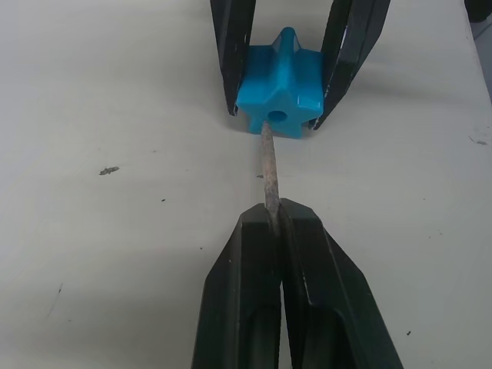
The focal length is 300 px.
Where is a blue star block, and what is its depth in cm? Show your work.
Position in the image: (278, 84)
Endpoints: (277, 132), (288, 27)
Size in pixels = √((288 - 277)² + (132 - 27)²) = 106 px
Real size ≈ 3.8 cm
Distance from the camera = focal length · real size / size in pixels = 300 · 3.8 / 106 = 10.8 cm
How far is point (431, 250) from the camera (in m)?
0.11
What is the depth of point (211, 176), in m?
0.12
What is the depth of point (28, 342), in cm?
9.0
